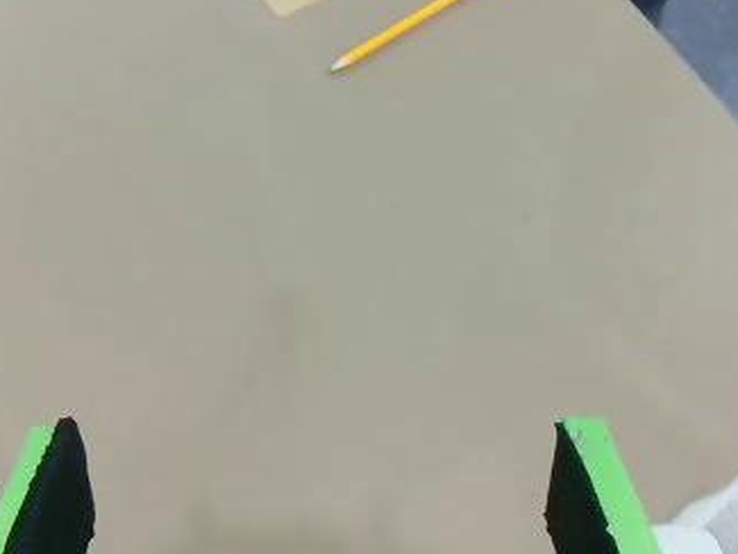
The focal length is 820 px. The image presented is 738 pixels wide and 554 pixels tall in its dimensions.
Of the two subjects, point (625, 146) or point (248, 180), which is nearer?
point (248, 180)

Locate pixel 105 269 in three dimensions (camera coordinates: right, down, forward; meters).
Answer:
(-0.170, -0.004, 0.516)

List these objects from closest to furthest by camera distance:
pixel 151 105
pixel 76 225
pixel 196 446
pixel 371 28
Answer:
1. pixel 196 446
2. pixel 76 225
3. pixel 151 105
4. pixel 371 28

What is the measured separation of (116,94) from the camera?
55.7 cm

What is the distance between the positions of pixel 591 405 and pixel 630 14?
12.82 inches

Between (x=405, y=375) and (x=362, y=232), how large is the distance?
0.099 meters

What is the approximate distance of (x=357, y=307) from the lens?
52.8 cm

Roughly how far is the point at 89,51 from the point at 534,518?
447mm

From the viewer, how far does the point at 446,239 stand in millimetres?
550

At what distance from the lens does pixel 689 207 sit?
0.580 m

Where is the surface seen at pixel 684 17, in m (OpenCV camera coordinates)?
(0.751, -0.600, 1.787)

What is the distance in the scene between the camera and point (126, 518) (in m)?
0.468

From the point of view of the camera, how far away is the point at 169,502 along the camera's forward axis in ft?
1.559

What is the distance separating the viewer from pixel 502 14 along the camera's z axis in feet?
2.027

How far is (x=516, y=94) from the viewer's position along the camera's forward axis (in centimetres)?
59.4

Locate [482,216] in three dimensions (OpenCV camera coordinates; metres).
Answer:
(0.077, -0.040, 0.559)

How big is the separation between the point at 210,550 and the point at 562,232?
1.024 feet

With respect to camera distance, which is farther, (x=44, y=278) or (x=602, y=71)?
(x=602, y=71)

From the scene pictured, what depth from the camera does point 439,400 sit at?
0.514 meters

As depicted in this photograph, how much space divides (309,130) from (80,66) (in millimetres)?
176

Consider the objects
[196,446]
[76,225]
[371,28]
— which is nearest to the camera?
[196,446]

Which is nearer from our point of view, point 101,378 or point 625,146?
point 101,378

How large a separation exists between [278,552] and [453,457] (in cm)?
12.1
